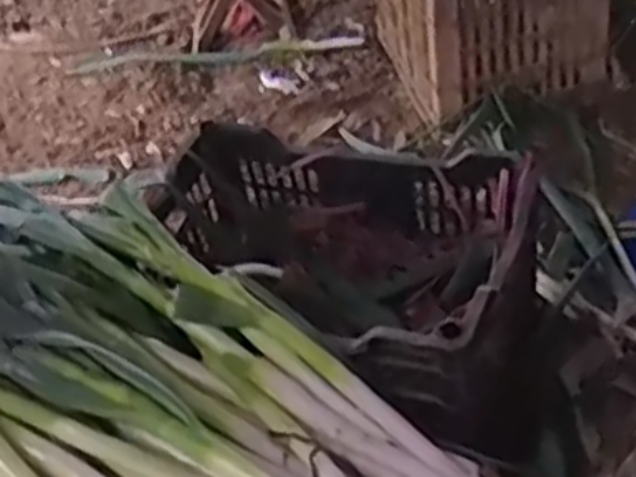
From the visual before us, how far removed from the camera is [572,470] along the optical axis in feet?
3.382

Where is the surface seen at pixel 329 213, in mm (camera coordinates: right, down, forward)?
(16, -34, 1217)

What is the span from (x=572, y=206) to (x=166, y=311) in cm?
73.4

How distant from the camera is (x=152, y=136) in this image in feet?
5.856

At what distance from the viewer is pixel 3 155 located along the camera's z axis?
5.924 feet

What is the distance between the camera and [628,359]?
115.4 centimetres

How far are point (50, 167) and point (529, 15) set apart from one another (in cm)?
93.3

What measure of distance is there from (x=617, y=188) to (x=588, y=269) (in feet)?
1.013

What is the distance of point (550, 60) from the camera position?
1637 mm

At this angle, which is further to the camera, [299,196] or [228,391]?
[299,196]

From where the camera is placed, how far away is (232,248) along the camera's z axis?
3.982ft

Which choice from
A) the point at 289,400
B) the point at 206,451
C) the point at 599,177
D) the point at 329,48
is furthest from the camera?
the point at 329,48

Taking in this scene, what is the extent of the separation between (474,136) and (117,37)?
1.067m

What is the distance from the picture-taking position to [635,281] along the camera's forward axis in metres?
1.262

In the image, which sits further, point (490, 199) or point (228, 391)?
point (490, 199)

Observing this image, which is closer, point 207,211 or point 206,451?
point 206,451

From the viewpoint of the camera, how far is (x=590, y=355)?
1160 millimetres

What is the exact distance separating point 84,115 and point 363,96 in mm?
575

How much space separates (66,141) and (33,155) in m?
0.068

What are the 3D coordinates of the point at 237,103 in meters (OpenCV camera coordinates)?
(-0.163, -0.275, 1.846)

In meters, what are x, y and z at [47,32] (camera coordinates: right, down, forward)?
(-0.678, -0.518, 2.288)

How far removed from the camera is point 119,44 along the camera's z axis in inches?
86.93

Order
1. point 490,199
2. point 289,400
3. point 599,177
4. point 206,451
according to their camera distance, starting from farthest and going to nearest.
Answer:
point 599,177 > point 490,199 > point 289,400 > point 206,451
